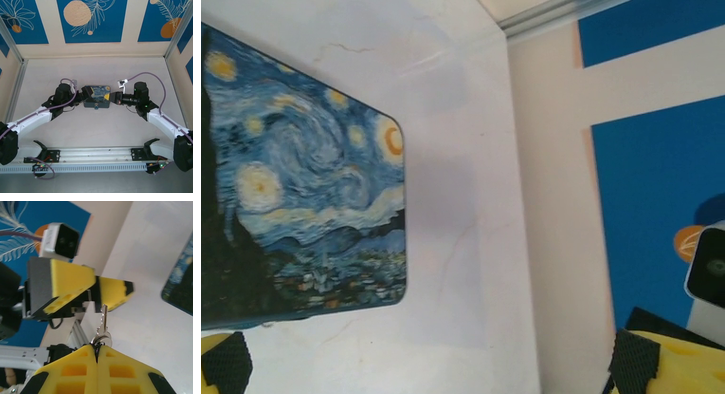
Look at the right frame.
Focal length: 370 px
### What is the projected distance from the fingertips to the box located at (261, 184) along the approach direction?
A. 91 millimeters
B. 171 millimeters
A.

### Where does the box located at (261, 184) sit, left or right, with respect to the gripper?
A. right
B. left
B.

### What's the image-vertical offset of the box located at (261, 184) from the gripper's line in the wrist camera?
up by 9 millimeters

